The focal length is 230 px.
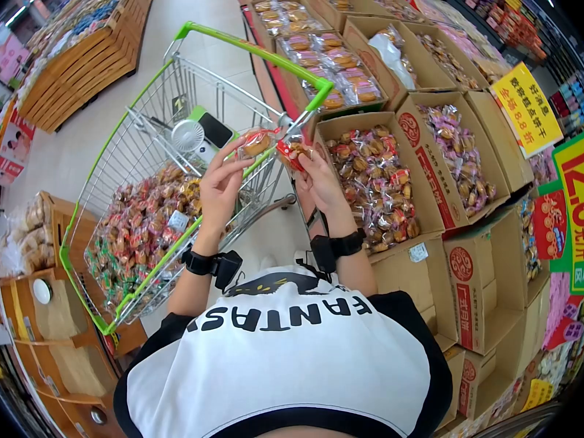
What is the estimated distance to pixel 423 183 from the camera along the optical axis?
22.74 inches

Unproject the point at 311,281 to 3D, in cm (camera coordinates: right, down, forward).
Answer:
(3.3, 10.6, 37.2)

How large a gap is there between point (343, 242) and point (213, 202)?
0.742ft

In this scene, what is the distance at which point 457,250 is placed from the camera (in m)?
0.50

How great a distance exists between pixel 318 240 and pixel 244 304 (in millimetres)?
180

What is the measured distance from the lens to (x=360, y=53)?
0.59m

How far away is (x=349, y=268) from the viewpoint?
1.268 ft

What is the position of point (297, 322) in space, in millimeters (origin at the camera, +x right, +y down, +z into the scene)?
(7, 115, 230)

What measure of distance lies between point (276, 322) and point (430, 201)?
566 millimetres

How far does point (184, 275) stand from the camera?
33.9cm

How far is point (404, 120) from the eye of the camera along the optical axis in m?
0.56

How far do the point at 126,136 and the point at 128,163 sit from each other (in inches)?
4.55

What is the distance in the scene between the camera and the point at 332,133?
0.65 m

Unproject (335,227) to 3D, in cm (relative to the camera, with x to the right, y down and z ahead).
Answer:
(7.9, 1.5, 40.3)

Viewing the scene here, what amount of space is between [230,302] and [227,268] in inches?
3.95

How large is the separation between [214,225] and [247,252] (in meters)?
0.99

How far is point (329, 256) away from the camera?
1.289 feet

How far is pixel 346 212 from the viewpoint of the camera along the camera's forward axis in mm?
382
